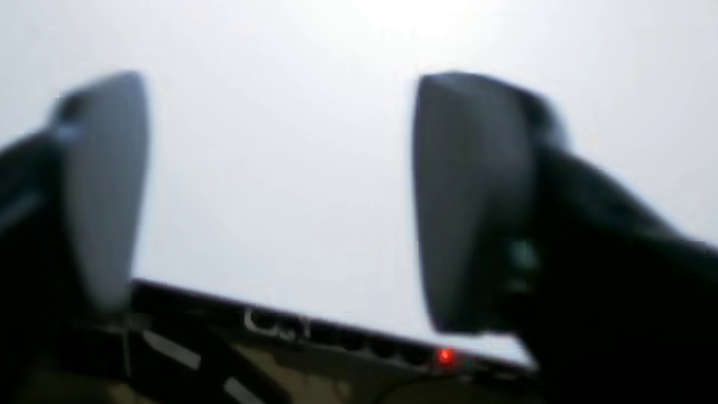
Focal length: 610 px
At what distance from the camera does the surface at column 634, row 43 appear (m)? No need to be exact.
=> 0.19 meters.
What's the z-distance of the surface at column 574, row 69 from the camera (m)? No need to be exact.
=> 0.19 meters.
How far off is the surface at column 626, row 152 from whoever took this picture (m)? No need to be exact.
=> 0.19 meters.
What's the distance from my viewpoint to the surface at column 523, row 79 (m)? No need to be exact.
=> 0.20 meters.
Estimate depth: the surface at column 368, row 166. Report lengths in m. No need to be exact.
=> 0.20 meters.
